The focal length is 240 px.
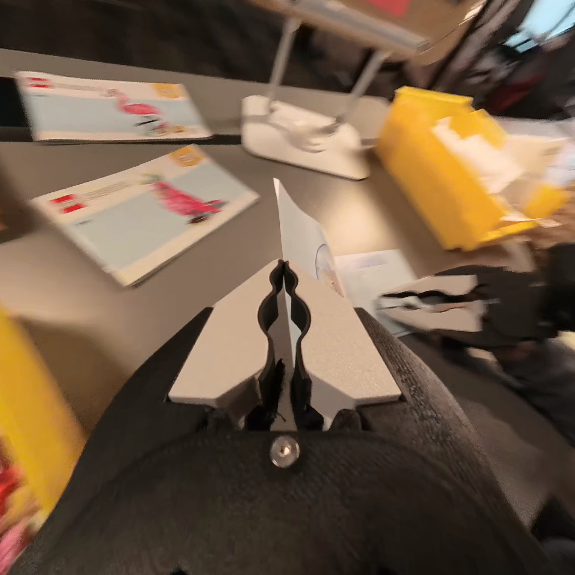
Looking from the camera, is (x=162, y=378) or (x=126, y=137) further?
(x=126, y=137)

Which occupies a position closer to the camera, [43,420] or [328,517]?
[328,517]

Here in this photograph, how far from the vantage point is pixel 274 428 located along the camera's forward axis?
220 millimetres

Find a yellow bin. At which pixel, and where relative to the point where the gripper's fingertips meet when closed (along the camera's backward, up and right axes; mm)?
(451, 174), offset (-226, 162, 257)

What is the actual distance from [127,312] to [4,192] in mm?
174

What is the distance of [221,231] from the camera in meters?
0.295

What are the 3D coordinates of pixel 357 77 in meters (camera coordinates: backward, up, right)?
(-2.300, 2.003, 0.670)

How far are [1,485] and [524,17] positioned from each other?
517.4 cm

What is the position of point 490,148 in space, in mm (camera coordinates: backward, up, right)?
(-420, 242, 353)

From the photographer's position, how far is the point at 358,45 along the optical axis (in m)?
2.832

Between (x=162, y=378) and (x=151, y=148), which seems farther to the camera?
(x=151, y=148)

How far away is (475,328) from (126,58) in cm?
225.8

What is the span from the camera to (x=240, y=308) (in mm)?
95

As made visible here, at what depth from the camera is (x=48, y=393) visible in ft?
0.485

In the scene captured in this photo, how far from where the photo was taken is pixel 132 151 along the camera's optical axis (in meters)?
0.307

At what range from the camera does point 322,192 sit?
15.26 inches

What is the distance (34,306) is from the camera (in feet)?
0.669

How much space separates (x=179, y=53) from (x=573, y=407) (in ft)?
8.262
